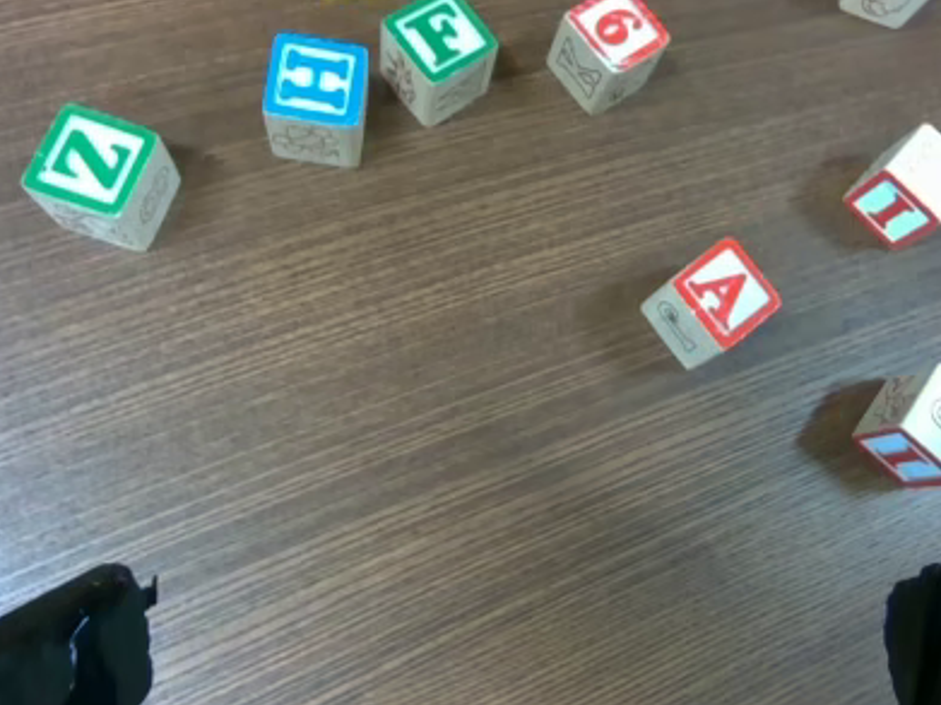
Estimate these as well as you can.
Query: Ignore everything else; how wide is the red-faced cube at pixel 715,301, in millimetres? Reply in plain English.
Result: Roughly 28 mm.
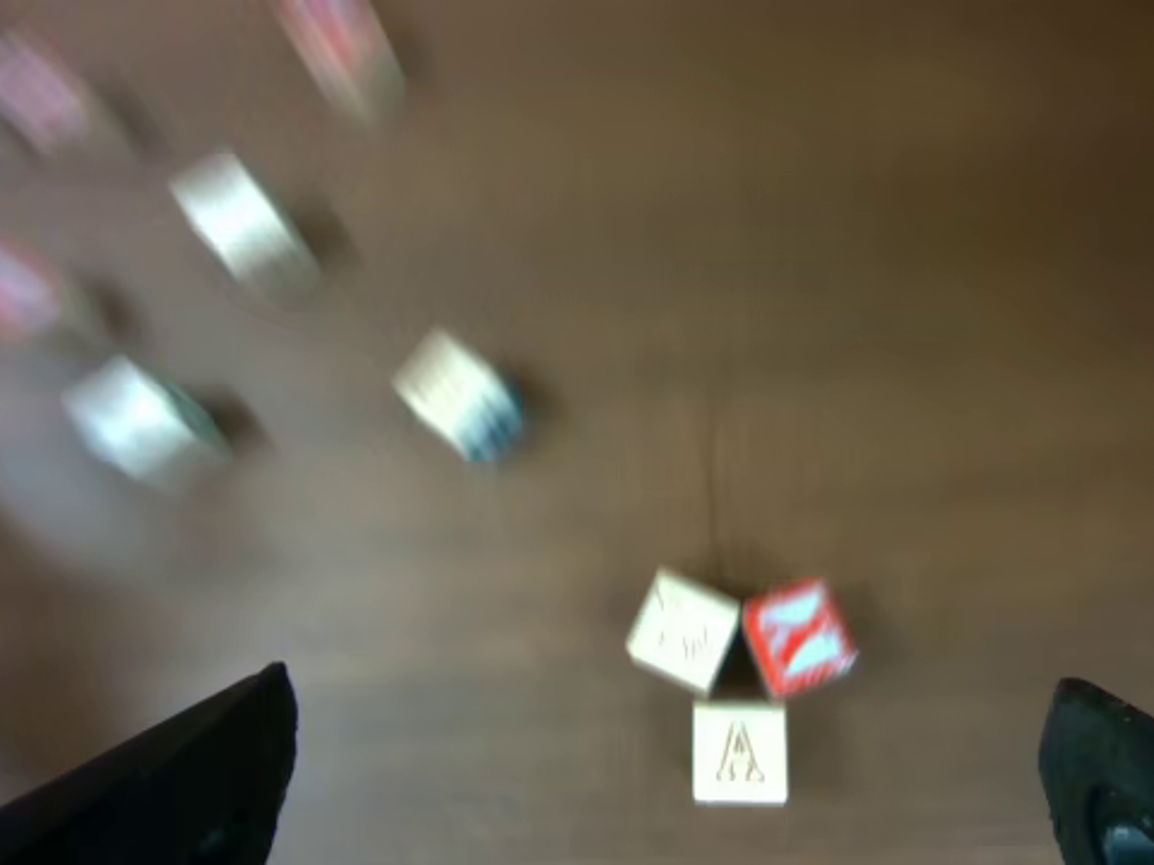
Query: Ignore everything else; how wide is the dog-picture cube at pixel 688,616, in millimetres? Reply in plain English.
Result: Roughly 32 mm.
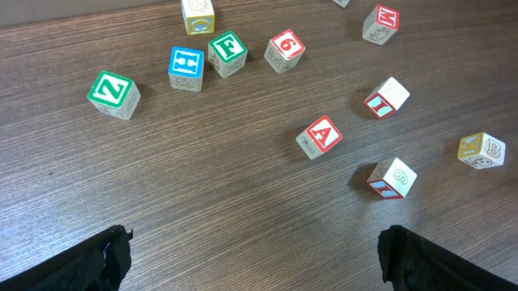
Query: Ignore everything else; how wide is the green-faced cube at pixel 227,48, in millimetres? Reply in plain English.
Result: Roughly 39 mm.
